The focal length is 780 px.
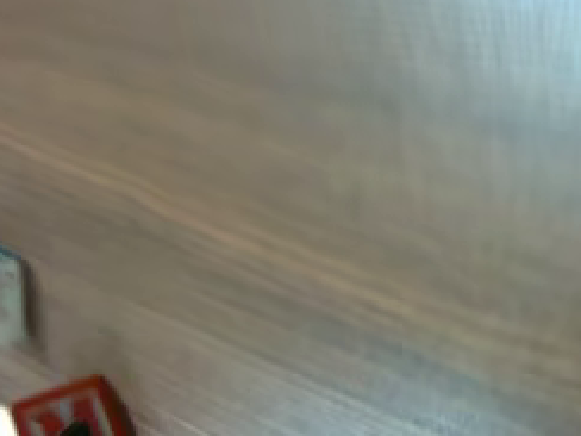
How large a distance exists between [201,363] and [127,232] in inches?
1.80

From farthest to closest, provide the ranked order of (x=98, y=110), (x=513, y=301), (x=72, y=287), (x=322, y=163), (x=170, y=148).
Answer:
(x=72, y=287) > (x=98, y=110) > (x=170, y=148) > (x=322, y=163) > (x=513, y=301)

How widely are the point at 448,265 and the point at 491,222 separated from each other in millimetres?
15

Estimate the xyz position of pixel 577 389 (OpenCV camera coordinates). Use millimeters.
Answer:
(54, 33, 140)

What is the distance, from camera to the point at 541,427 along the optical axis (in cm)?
14.7

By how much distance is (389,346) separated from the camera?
0.174 m

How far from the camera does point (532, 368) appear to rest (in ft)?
0.480

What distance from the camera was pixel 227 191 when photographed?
0.678 feet

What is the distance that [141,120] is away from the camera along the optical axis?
22.9 centimetres

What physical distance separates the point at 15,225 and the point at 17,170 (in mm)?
20

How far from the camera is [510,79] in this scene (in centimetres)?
13.8

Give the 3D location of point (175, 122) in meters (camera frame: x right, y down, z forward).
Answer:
(-0.029, -0.026, 0.218)

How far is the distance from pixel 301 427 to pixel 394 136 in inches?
3.26

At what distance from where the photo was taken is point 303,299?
7.57 inches

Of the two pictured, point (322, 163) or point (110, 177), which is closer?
point (322, 163)

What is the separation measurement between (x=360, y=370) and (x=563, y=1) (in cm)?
9.6

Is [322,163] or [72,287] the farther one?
[72,287]

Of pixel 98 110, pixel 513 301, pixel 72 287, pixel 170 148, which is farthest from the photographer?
pixel 72 287

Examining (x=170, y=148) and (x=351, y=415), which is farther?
(x=170, y=148)

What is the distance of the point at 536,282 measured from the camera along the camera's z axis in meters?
0.142

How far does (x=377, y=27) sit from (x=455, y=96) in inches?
0.95

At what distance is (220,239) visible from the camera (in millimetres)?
212

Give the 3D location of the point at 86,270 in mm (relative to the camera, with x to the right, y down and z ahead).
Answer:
(-62, 16, 266)
